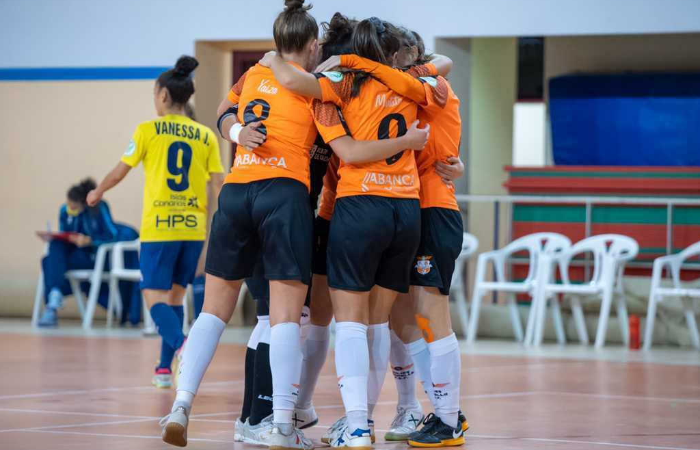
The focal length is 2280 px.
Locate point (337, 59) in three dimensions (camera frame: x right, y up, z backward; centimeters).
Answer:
(-4, 55, -762)

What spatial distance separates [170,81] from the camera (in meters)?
11.6

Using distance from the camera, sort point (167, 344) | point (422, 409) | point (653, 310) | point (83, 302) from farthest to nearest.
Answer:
point (83, 302), point (653, 310), point (167, 344), point (422, 409)

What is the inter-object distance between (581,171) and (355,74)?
1356cm

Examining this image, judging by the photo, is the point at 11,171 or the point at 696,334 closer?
the point at 696,334

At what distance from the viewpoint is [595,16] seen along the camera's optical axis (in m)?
18.3

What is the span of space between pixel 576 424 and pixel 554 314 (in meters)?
8.94

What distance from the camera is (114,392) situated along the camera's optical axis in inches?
428

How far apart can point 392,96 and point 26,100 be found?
13790 mm

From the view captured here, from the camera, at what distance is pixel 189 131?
1184cm

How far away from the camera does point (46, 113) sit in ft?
69.2

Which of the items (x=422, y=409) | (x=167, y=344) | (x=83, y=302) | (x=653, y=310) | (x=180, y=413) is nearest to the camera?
(x=180, y=413)

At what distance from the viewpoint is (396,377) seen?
866 cm

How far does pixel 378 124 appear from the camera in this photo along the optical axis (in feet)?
25.2

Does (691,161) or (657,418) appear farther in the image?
(691,161)

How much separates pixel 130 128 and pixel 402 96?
42.5ft

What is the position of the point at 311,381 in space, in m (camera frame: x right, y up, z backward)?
(-0.14, -0.57, -8.37)

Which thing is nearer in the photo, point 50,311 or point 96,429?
point 96,429

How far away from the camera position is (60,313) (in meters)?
20.9

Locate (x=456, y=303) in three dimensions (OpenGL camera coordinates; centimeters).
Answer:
(89, -65, -1895)

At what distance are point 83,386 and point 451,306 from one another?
8441 millimetres

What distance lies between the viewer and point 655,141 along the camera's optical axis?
75.1ft

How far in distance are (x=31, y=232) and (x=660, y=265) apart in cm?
673
